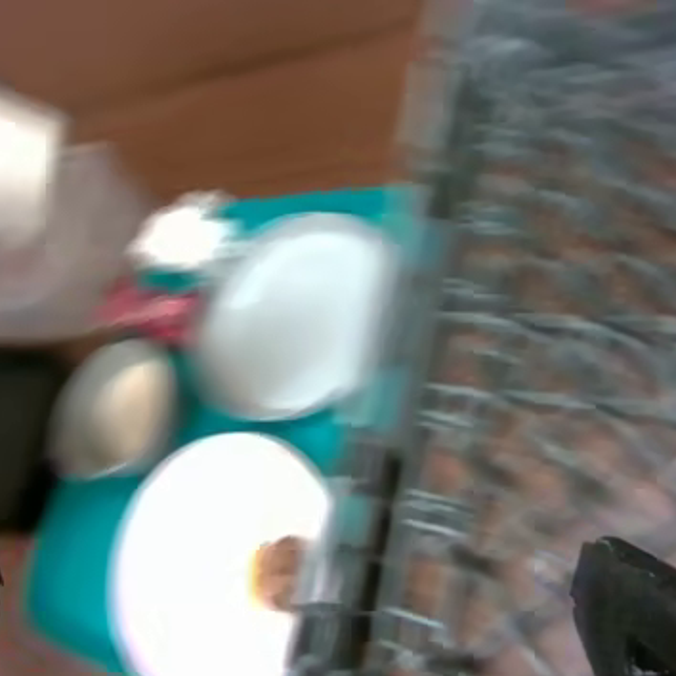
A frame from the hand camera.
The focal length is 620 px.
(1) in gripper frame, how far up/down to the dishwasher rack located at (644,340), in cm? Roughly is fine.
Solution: 8 centimetres down.
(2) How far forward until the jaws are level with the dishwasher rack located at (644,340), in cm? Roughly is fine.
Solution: 26 centimetres.
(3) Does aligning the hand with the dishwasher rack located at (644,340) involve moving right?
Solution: Yep.
